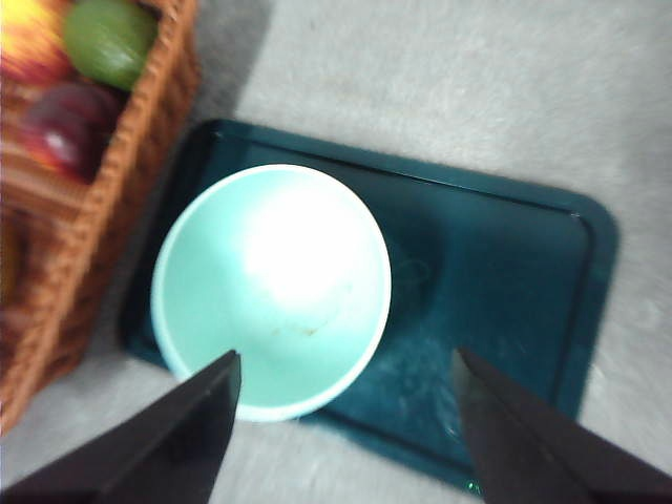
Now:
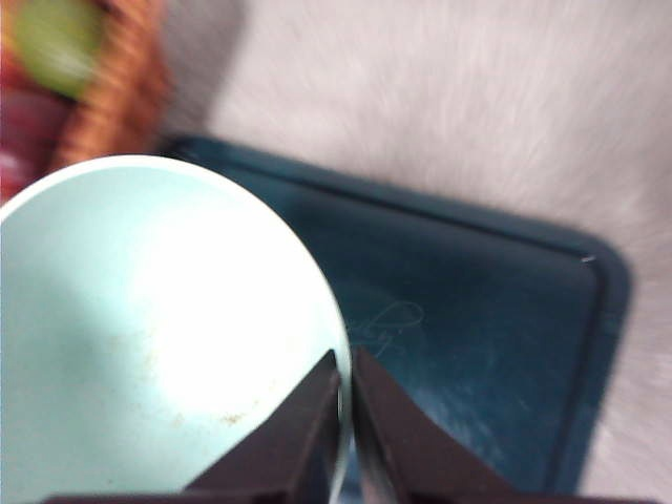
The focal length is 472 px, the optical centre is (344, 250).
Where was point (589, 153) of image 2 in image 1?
[578, 124]
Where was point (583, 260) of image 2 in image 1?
[572, 216]
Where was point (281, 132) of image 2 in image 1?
[300, 114]
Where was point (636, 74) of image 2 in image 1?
[619, 54]
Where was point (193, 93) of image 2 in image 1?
[220, 83]
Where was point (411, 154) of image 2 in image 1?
[417, 130]
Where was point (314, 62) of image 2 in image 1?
[329, 52]
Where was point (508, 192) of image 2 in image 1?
[505, 160]
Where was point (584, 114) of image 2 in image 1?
[573, 90]
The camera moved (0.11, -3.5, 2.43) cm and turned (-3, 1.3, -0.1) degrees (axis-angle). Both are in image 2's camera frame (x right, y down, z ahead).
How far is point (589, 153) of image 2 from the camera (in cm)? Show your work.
Match in image 1: (578, 124)
Lens distortion: small
With the camera's turn undone = (578, 124) rotated by (3, -1.3, 0.1) degrees = (569, 99)
Disparity in y = 99 - 153 = -54 px
Pixels from centre = 99 - 250 = -151 px
Depth = (focal length × move down - pixels from centre × move ahead) / disparity = (472 × (-3.5) - (-151) × 2.43) / (-54) = (-1652 - (-366.93)) / (-54) = -1285.07 / (-54) = 23.8 cm
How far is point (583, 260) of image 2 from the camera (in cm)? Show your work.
Match in image 1: (572, 216)
Lens distortion: small
With the camera's turn undone = (572, 216) rotated by (3, -1.3, 0.1) degrees = (560, 192)
Disparity in y = 192 - 260 = -68 px
Pixels from centre = 192 - 250 = -58 px
Depth = (focal length × move down - pixels from centre × move ahead) / disparity = (472 × (-3.5) - (-58) × 2.43) / (-68) = (-1652 - (-140.94)) / (-68) = -1511.06 / (-68) = 22.2 cm
